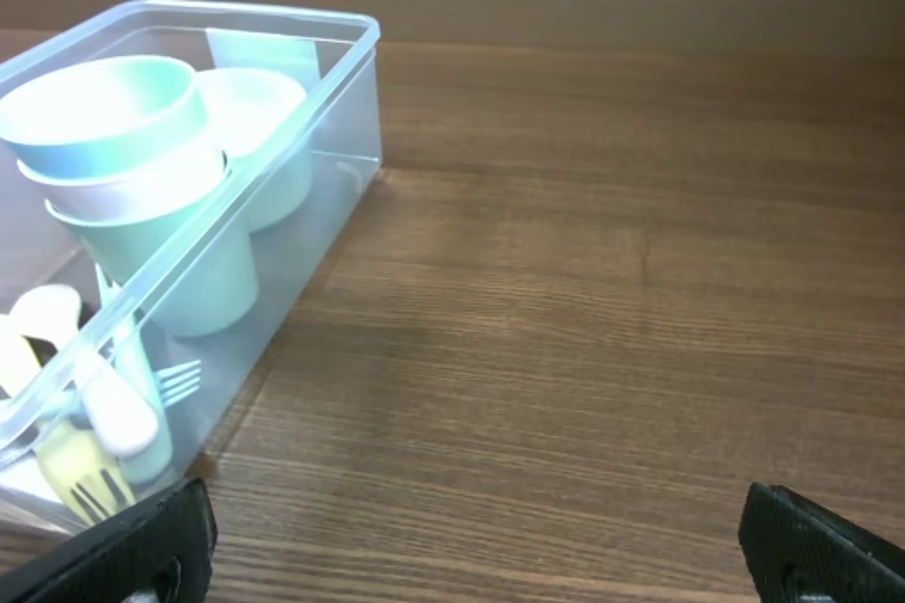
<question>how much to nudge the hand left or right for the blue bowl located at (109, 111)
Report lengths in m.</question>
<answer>0.175 metres left or so.</answer>
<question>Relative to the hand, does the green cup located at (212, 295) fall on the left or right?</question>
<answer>Left, no doubt.</answer>
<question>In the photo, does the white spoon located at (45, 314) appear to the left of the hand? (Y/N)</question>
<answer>Y.</answer>
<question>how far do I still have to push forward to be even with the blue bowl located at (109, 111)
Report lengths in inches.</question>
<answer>7.4 inches.</answer>
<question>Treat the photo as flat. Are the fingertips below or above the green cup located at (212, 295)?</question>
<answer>In the photo, the fingertips are below the green cup located at (212, 295).</answer>
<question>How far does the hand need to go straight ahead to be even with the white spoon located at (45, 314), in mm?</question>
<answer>I'd say 188 millimetres.</answer>
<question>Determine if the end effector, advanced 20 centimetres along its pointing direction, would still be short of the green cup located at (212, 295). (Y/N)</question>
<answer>N.</answer>
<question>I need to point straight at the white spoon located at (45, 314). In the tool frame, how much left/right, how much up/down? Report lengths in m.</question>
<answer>Move 0.239 metres left and 0.054 metres down.</answer>
